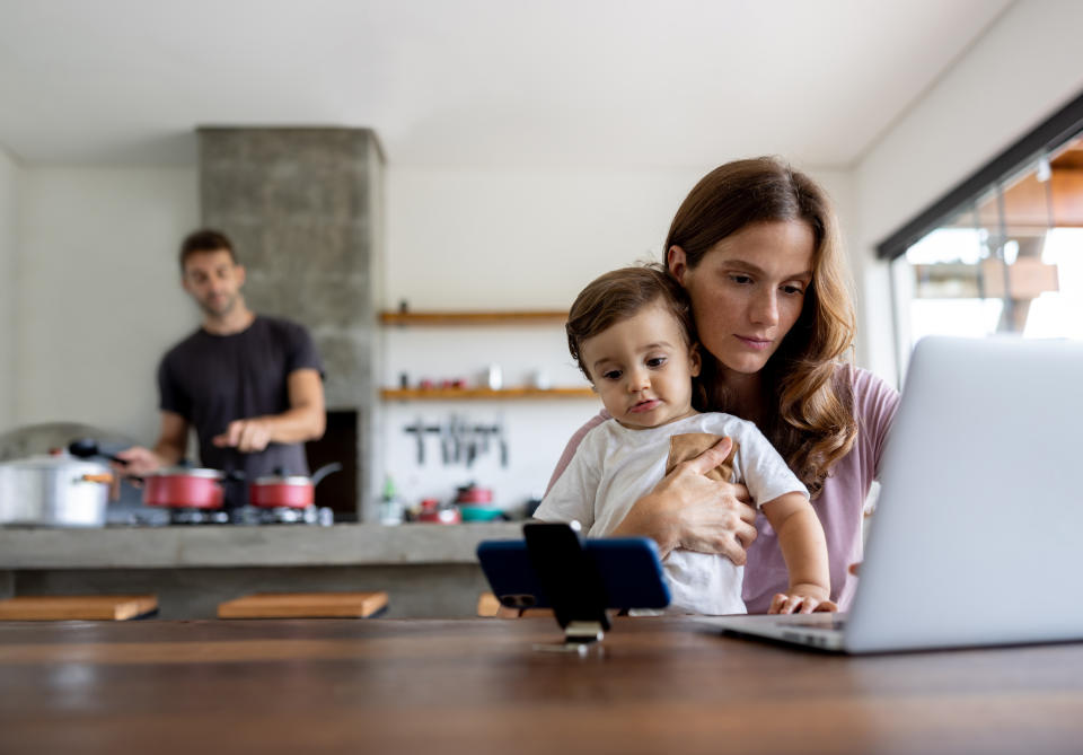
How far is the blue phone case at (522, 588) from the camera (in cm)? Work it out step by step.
Edge pixels: (484, 576), (665, 574)
Physical size: about 13.2 cm
Size in pixels = sqrt((665 - 484)^2 + (576 - 574)^2) = 181 px
Focal length: about 940 px
Distance = focal length * physical size / size in pixels = 940 * 13.2 / 181 = 68.6 cm
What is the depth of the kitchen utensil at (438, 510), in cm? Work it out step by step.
Edge pixels: (415, 515), (461, 519)
Physical size: about 20.6 cm
Size in pixels = sqrt((461 - 415)^2 + (519 - 515)^2) = 46 px
Distance = focal length * physical size / size in pixels = 940 * 20.6 / 46 = 421.0 cm
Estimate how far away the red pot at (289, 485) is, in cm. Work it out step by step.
Edge pixels: (249, 489), (341, 469)
Physical size: about 29.5 cm
Size in pixels = sqrt((341 - 249)^2 + (489 - 469)^2) = 94 px
Distance = focal length * physical size / size in pixels = 940 * 29.5 / 94 = 295.0 cm
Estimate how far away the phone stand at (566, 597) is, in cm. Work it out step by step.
Edge pixels: (558, 523), (578, 653)
Physical size: about 9.6 cm
Size in pixels = sqrt((578 - 558)^2 + (653 - 523)^2) = 132 px
Distance = focal length * physical size / size in pixels = 940 * 9.6 / 132 = 68.4 cm
